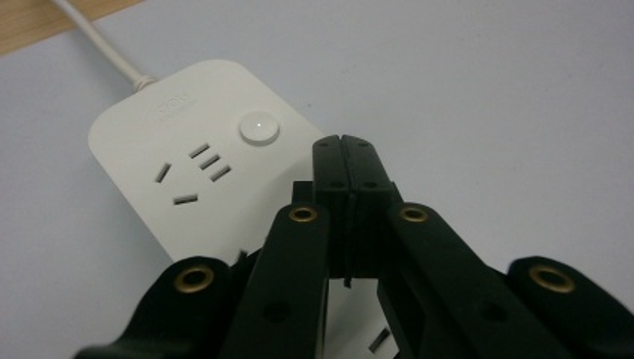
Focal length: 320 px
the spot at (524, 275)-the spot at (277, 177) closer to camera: spot at (524, 275)
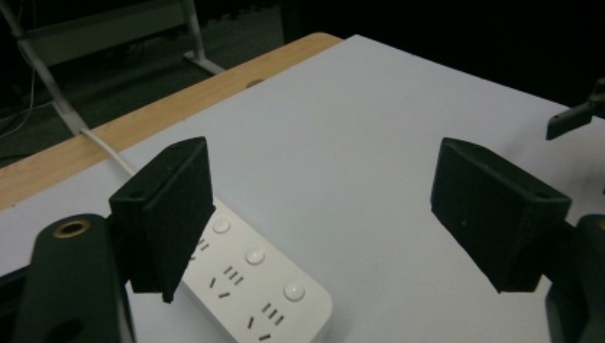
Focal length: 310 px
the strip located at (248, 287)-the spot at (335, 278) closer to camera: strip located at (248, 287)
